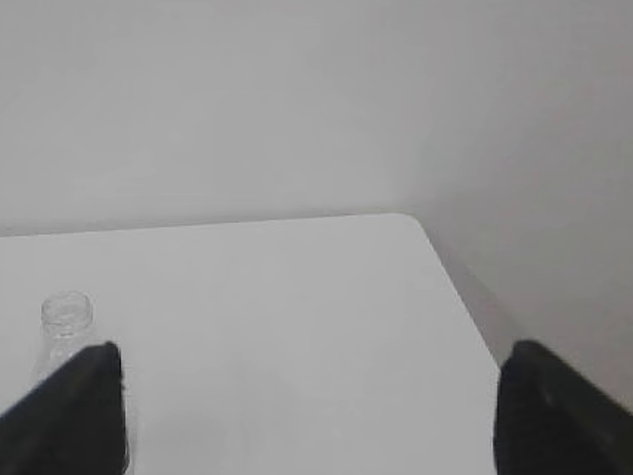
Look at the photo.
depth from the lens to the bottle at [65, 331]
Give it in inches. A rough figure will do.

Close to 18in.

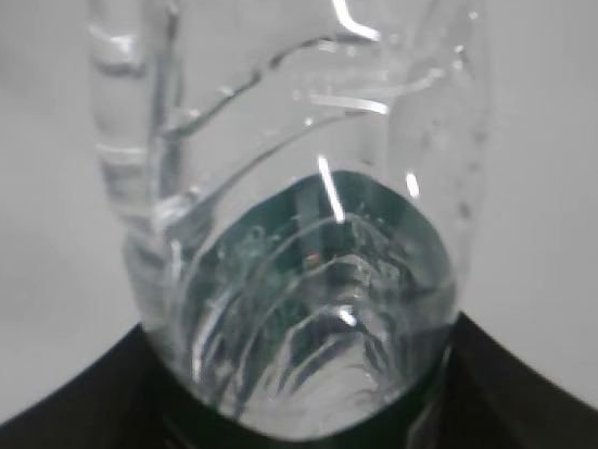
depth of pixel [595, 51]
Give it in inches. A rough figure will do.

Close to 12in.

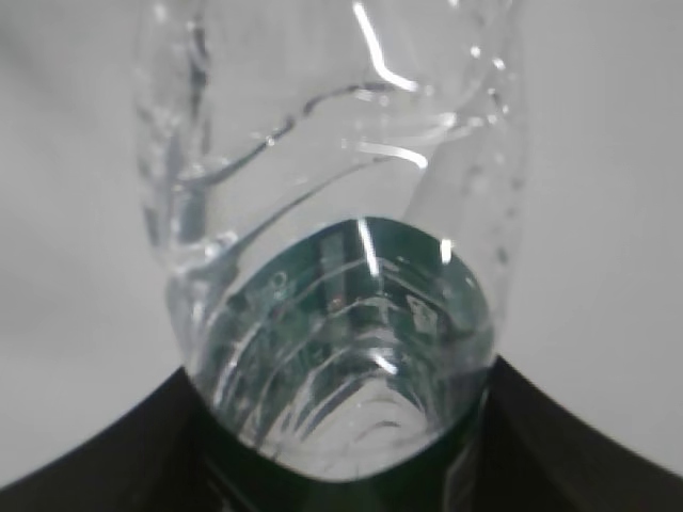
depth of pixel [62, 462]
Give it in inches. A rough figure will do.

Close to 3in.

